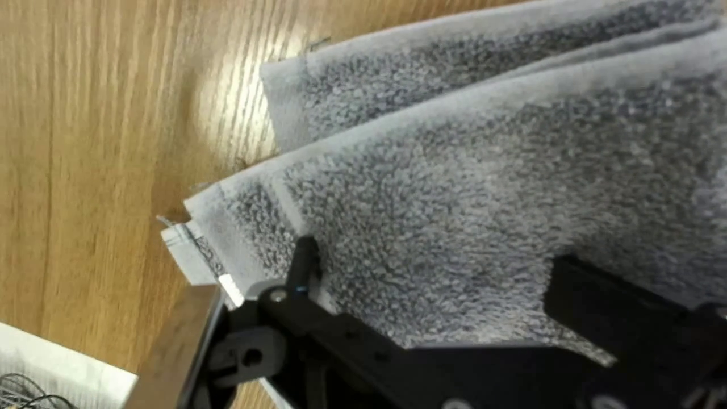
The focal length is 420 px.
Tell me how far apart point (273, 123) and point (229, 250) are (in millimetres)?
54

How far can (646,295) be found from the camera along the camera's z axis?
0.373 ft

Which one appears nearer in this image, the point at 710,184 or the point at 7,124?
the point at 710,184

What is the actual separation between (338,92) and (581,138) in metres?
0.078

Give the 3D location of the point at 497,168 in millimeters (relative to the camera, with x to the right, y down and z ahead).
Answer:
(43, -12, 135)

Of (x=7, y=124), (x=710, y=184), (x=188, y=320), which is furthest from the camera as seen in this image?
(x=7, y=124)

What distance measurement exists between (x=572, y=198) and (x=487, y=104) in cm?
4.1

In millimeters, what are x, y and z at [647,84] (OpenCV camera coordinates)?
(80, -35, 119)

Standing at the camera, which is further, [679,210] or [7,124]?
[7,124]

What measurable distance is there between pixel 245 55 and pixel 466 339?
131 mm

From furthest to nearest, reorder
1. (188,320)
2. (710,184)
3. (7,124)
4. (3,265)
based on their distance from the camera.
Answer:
1. (3,265)
2. (7,124)
3. (710,184)
4. (188,320)

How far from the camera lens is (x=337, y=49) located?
13.3 centimetres

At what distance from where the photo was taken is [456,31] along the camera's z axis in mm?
125

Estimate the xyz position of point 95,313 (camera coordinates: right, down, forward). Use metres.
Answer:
(-0.131, 0.052, 0.202)

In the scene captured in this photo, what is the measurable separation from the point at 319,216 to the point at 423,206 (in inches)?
1.50

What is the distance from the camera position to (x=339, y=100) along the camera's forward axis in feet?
0.458

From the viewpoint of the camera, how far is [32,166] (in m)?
0.175

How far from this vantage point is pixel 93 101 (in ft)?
0.522

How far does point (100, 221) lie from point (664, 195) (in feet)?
0.698

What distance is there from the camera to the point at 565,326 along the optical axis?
138mm

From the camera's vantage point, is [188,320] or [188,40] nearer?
[188,320]

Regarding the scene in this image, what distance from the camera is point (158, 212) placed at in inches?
6.81

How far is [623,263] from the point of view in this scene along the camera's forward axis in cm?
13.9
